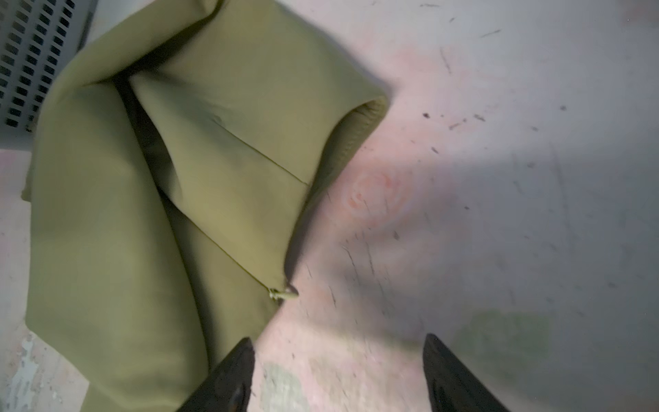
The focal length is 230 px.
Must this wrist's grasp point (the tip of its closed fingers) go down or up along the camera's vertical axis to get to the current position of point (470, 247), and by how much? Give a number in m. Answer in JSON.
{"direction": "up", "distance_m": 0.035}

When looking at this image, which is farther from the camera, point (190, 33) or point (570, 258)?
point (190, 33)

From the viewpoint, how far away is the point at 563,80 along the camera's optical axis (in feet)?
0.372

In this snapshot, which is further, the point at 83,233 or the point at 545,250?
the point at 83,233

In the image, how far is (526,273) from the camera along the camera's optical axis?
0.108m

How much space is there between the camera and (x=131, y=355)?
0.424ft

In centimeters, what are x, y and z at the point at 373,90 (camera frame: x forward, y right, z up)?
(13.8, 2.3, 7.0)

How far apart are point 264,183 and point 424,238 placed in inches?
3.72

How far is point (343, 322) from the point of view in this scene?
0.434ft

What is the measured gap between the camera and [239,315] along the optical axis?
5.74 inches

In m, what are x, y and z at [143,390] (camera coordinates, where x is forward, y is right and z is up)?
(0.128, -0.106, -0.091)

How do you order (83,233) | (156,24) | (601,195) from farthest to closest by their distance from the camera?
(156,24), (83,233), (601,195)

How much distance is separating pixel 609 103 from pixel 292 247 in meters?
0.172

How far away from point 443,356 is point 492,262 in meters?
0.057

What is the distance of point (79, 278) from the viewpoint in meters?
0.137

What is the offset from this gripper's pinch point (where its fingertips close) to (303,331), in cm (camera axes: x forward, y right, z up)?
(4.5, -1.8, -1.5)

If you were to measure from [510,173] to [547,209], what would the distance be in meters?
0.022

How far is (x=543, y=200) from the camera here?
110 mm

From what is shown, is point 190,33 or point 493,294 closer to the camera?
point 493,294

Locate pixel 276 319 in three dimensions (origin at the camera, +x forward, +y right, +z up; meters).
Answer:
(0.146, -0.037, -0.061)

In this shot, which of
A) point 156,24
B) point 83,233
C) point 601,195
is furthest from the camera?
point 156,24

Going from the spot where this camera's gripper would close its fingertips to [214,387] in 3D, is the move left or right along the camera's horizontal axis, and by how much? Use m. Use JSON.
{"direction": "left", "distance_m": 0.035}

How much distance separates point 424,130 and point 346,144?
4.5cm

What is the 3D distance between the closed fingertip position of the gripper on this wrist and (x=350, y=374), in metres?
0.047

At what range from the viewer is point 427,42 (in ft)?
0.452

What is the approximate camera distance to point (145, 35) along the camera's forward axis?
0.160 meters
